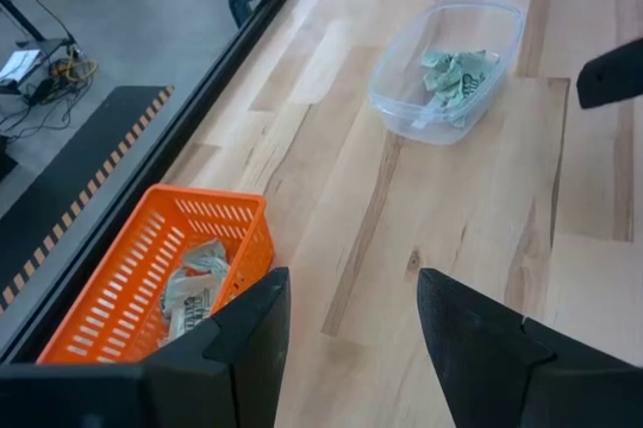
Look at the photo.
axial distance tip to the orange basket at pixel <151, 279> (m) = 0.18
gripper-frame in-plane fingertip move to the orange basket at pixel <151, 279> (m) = left by 0.15; down by 0.10
